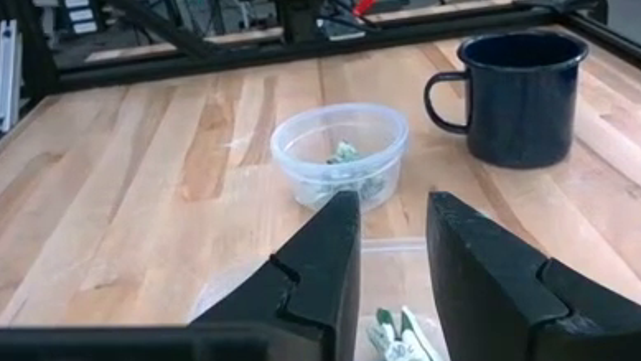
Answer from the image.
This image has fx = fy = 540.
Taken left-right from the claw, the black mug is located 4.1 in to the right.
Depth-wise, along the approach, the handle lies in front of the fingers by 13.7 in.
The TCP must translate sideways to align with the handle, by 2.6 in to the right.
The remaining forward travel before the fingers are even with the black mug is 12.0 in.
